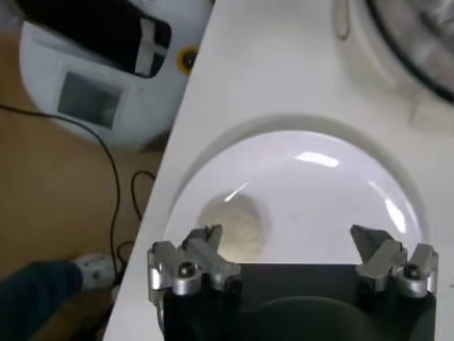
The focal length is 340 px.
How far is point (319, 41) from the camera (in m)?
0.452
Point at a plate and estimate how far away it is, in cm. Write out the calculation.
Position in the image: (315, 186)
Edge pixels: (179, 194), (407, 199)
Span in the image = sqrt((407 - 179)^2 + (199 - 194)^2) = 228 px
Physical span ≈ 27.4 cm
Distance = focal length * physical span / span in the image = 340 * 27.4 / 228 = 40.9 cm
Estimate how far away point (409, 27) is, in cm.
27.1
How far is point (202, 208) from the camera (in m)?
0.418
